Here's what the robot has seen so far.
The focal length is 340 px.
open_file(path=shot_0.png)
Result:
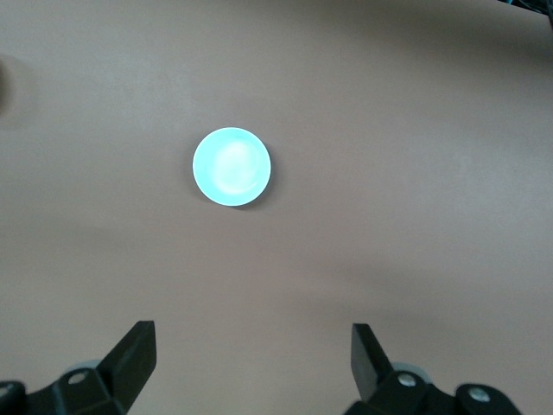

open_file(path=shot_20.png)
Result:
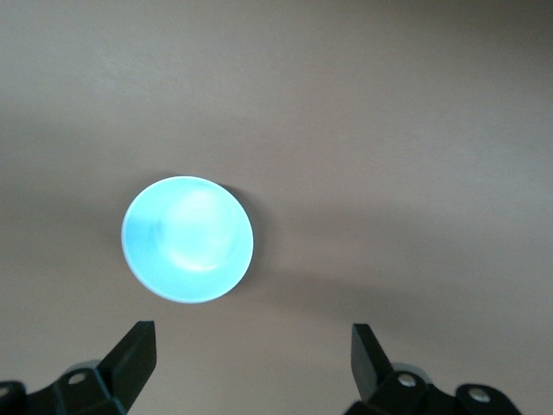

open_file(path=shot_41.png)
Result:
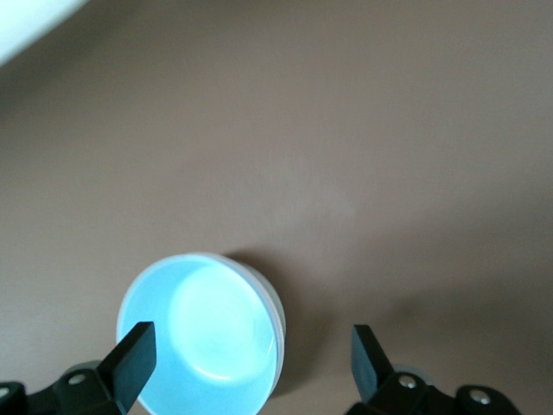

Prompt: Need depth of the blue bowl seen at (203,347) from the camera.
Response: 27.3 cm

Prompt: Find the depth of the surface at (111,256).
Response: 32.2 cm

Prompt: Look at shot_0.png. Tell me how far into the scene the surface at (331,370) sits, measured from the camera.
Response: 60.1 cm

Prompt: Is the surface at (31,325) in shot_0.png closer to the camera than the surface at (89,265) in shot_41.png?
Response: No

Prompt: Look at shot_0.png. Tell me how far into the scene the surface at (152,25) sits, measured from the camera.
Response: 53.2 cm

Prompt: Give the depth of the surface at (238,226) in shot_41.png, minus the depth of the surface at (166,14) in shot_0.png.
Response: -24.4 cm

